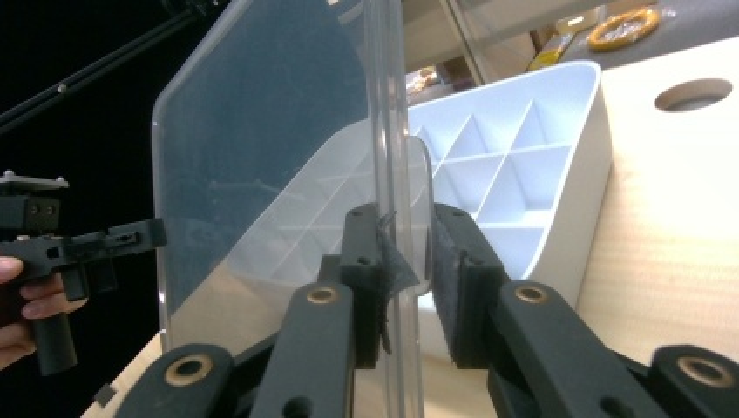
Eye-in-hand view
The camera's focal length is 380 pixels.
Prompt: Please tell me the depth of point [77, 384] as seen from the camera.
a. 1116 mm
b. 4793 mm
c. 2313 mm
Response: a.

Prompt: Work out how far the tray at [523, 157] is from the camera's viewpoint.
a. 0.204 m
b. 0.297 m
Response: b.

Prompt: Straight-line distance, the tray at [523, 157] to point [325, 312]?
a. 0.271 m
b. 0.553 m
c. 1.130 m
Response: a.

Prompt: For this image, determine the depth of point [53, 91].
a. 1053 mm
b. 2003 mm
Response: a.

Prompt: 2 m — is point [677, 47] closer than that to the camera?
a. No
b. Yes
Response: b.

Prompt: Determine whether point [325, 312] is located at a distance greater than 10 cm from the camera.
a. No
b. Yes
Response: a.

